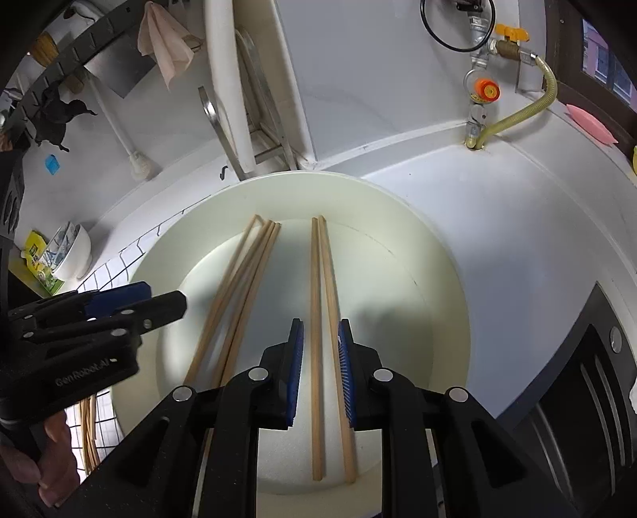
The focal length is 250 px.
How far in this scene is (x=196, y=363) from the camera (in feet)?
0.63

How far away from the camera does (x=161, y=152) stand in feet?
1.26

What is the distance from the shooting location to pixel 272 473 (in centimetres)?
13.6

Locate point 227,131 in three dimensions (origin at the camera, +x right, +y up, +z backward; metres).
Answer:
(-0.107, 0.162, -0.235)

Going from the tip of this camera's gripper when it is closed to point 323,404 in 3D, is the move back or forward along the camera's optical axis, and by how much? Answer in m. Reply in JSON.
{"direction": "forward", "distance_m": 0.033}

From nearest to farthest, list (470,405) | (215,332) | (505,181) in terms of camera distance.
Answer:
(470,405) → (215,332) → (505,181)

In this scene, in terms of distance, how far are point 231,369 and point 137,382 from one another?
100 millimetres

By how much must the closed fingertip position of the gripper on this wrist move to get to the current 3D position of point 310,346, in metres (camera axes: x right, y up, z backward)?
(-0.008, -0.022, -0.057)

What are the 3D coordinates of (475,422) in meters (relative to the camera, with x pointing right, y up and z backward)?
(0.047, -0.045, -0.052)

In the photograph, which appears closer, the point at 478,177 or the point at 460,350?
the point at 460,350

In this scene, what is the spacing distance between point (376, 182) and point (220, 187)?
262 millimetres

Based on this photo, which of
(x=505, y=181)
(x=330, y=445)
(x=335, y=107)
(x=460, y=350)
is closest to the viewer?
(x=460, y=350)

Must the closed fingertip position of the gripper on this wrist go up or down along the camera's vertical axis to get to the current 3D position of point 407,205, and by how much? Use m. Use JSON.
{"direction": "up", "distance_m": 0.087}

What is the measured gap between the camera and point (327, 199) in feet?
0.76

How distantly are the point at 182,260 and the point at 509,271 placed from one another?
0.36 metres

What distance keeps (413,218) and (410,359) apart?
0.10 meters

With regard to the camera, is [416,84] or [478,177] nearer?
[416,84]

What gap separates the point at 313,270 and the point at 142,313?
5.91 inches

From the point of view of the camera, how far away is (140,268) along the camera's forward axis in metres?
0.20

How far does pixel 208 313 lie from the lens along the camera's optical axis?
0.22 m

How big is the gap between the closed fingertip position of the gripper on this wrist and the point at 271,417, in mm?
67

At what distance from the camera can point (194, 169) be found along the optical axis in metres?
0.45

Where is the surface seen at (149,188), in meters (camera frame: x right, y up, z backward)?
(-0.376, 0.184, -0.421)

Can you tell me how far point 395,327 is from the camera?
0.603 feet

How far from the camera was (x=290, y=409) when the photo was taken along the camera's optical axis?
2.69 inches

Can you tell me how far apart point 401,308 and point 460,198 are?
0.634 feet
